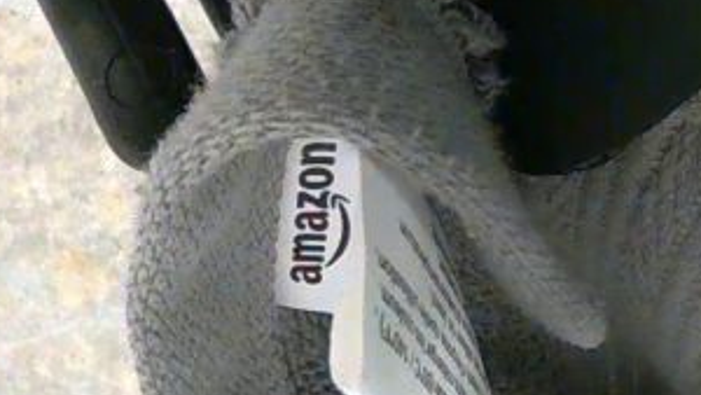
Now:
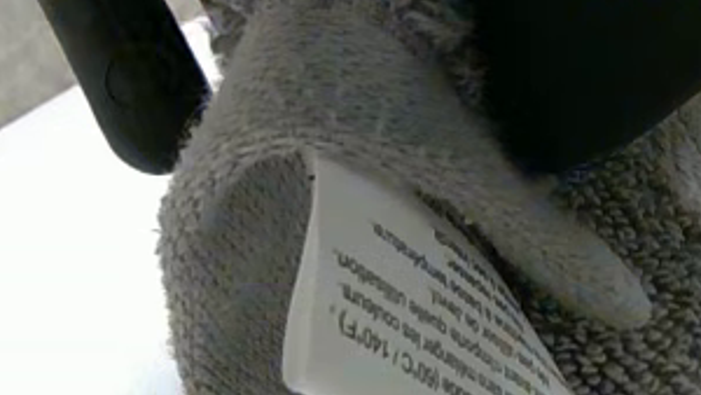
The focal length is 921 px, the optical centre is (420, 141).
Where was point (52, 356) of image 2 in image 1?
out of view
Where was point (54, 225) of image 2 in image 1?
out of view
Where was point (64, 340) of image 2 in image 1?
out of view
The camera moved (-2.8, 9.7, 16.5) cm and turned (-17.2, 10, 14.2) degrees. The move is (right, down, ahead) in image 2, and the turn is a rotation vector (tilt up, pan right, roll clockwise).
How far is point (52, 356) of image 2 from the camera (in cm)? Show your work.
Match in image 1: out of view, so can't triangulate
Depth by eye ≈ 26.1 cm
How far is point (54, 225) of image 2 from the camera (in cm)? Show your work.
Match in image 1: out of view, so can't triangulate
Depth by eye ≈ 34.9 cm
